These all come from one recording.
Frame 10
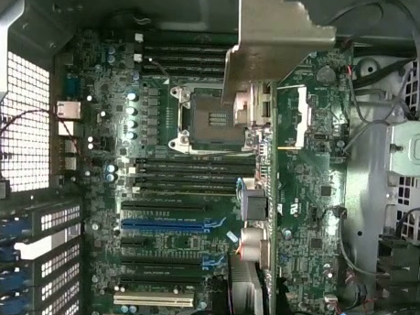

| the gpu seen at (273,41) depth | 9.3 centimetres |
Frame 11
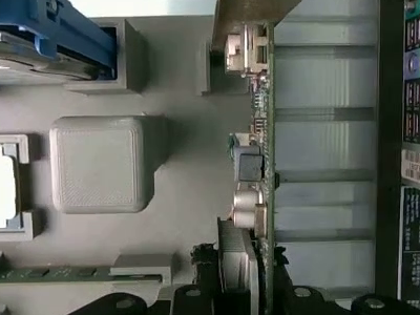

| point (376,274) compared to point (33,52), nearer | point (33,52) |
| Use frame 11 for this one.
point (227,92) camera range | 25.6 centimetres |
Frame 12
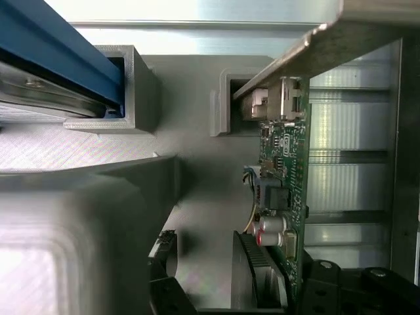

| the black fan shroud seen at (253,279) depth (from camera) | 9.0 centimetres |
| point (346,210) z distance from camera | 16.9 centimetres |
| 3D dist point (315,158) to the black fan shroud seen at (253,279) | 10.3 centimetres |
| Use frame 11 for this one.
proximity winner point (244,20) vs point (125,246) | point (244,20) |
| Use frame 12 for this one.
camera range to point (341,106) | 16.5 centimetres |
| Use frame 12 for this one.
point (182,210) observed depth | 16.2 centimetres |
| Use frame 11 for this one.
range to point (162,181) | 26.4 centimetres |
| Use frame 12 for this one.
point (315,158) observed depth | 16.7 centimetres |
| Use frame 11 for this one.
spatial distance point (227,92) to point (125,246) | 11.8 centimetres |
